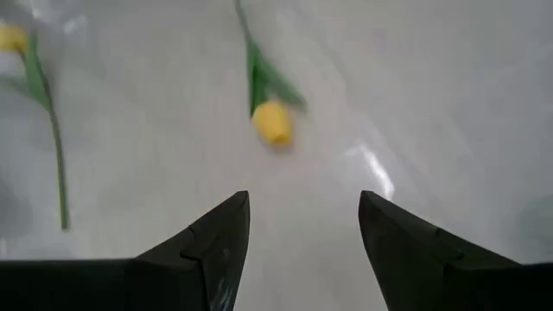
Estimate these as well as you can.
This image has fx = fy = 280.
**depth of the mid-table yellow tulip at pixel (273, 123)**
The mid-table yellow tulip at pixel (273, 123) sits about 27.0 centimeters away.

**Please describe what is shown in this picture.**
Two yellow flowers with green stems and leaves lie on a pale, shiny surface, with the dark fingers of a gripper visible at the bottom edge.

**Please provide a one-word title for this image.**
Tulips

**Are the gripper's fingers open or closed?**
The gripper's fingers are open.

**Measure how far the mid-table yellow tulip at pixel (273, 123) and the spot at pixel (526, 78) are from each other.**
Best guess: 23.5 centimeters.

